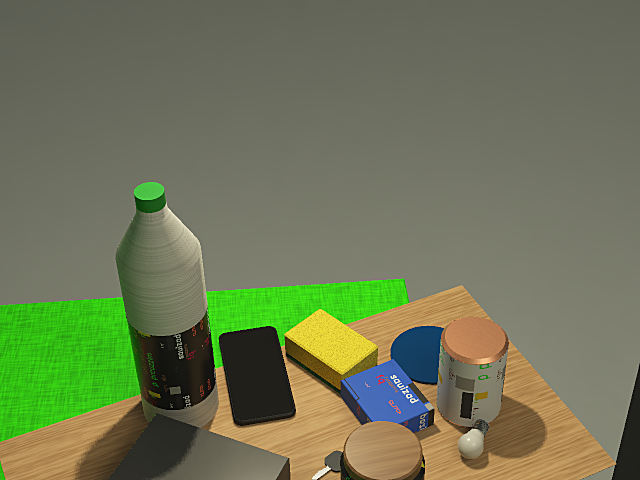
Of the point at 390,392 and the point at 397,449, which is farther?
the point at 390,392

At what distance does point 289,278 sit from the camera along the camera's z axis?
263.6 cm

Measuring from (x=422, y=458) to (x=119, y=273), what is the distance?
357 millimetres

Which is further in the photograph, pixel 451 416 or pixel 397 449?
pixel 451 416

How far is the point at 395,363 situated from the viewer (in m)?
1.252

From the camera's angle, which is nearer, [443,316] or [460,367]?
[460,367]

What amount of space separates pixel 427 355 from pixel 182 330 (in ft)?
1.085

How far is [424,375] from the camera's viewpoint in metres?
1.271

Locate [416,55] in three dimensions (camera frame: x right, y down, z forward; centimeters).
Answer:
(31.5, -60.2, 347.8)

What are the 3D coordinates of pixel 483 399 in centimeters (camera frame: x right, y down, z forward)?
(18.1, 17.6, 118.0)

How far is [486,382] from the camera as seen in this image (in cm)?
116.3

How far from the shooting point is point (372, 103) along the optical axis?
3256mm

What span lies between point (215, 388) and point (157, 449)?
10.6 centimetres

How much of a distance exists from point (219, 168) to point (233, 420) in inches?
72.34

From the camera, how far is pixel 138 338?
113.1 cm

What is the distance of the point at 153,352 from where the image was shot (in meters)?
1.134

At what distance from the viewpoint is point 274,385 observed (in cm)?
125.7
